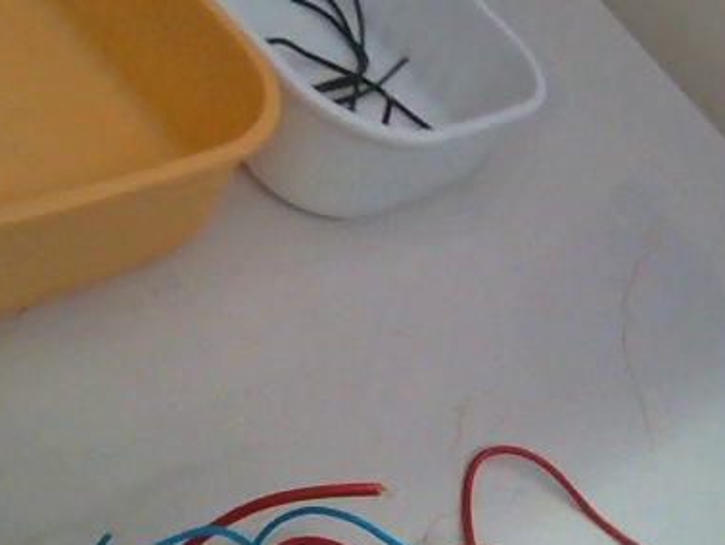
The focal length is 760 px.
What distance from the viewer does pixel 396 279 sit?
0.337 metres

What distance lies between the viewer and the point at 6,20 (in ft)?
1.106

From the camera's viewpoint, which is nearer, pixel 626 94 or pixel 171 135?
pixel 171 135

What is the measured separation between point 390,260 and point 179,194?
0.121 m

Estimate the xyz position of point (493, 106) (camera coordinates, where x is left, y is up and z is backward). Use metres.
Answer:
(-0.070, 0.087, -0.396)

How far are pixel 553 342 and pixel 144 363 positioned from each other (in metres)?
0.188

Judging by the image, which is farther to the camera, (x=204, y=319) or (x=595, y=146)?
(x=595, y=146)

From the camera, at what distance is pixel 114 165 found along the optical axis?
0.309 metres

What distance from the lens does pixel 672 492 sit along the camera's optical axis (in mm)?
321

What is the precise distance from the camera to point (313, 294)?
0.312 m

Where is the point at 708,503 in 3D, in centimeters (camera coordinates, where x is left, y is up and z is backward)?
(-15.8, -10.6, -32.5)

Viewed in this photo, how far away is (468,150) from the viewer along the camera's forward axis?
347 millimetres

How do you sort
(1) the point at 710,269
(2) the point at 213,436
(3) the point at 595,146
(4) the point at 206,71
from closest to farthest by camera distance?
(2) the point at 213,436 → (4) the point at 206,71 → (1) the point at 710,269 → (3) the point at 595,146

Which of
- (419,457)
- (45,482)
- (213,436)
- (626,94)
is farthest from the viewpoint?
(626,94)

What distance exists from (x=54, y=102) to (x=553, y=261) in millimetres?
244

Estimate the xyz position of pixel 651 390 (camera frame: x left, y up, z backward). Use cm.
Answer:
(-14.4, -5.9, -36.0)

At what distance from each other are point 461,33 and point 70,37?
0.193 m

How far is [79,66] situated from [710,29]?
1.842 ft

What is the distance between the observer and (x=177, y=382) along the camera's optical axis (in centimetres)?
26.2

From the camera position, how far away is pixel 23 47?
33.1 centimetres

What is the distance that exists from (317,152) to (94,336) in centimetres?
10.7

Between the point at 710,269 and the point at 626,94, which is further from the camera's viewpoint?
the point at 626,94

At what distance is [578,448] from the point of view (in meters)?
0.316
